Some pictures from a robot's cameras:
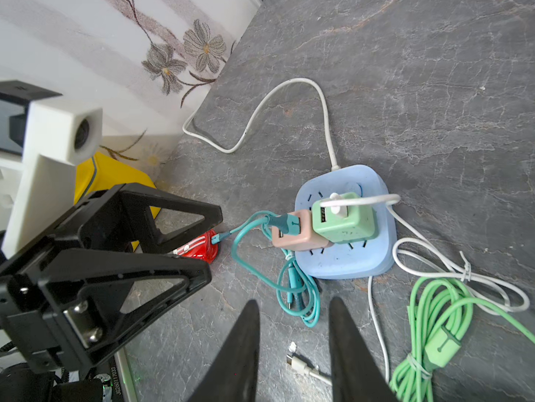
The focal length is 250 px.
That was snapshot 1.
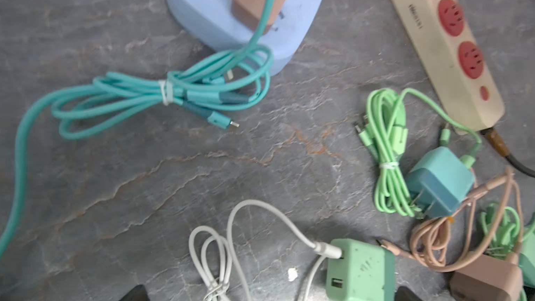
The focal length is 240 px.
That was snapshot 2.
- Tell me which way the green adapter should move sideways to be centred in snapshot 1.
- Left.
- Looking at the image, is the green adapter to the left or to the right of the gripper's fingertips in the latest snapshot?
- Right.
